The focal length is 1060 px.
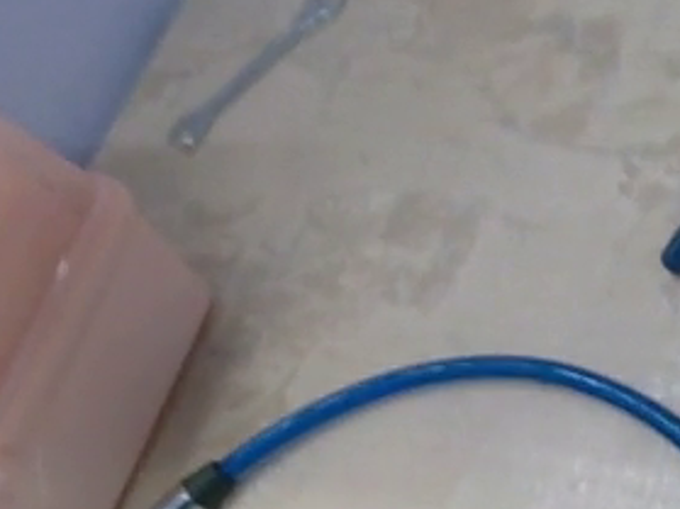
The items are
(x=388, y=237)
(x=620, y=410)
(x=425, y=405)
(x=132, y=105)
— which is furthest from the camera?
(x=132, y=105)

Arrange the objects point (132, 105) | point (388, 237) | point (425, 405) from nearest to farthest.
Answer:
point (425, 405) → point (388, 237) → point (132, 105)

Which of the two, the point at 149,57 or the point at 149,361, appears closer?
the point at 149,361

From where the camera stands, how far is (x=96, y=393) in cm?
64.1

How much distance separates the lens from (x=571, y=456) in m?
0.516

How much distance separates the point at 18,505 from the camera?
0.599 metres

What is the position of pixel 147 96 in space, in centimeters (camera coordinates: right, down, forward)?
(-15.0, -12.5, 91.9)

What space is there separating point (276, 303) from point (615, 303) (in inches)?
9.28

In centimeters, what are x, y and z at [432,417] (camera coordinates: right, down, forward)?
(5.1, 9.0, 57.7)

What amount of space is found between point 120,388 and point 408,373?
0.586ft

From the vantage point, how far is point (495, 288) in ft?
1.976

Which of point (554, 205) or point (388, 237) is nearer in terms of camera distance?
point (554, 205)

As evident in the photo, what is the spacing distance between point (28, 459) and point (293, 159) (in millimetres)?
280

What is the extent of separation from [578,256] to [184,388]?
10.80 inches

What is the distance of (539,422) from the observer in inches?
21.15

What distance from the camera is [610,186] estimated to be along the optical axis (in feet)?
1.959

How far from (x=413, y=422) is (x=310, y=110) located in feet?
0.949

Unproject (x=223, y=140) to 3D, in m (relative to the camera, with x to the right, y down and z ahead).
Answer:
(-0.082, -0.083, 0.827)

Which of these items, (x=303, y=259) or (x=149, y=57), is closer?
(x=303, y=259)

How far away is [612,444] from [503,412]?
0.223 feet

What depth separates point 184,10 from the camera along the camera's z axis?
0.963 metres

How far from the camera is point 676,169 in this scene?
57.7cm

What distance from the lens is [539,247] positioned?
0.602 m
